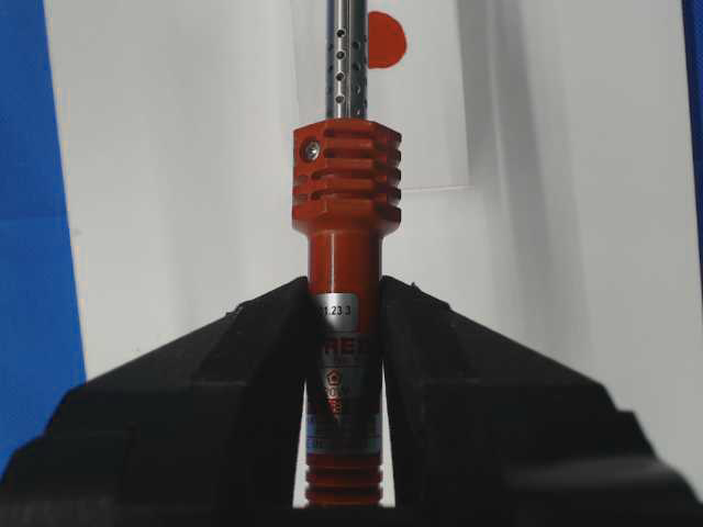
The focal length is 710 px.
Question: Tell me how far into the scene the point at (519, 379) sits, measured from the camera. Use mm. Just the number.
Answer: 85

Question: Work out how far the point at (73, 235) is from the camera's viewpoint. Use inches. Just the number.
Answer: 10.0

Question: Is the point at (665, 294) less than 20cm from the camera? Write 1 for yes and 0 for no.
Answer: 0

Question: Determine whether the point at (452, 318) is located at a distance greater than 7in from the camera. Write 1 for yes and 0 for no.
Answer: 0

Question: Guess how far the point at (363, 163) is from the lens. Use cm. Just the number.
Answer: 14.9

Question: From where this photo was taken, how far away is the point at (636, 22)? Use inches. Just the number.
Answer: 10.0

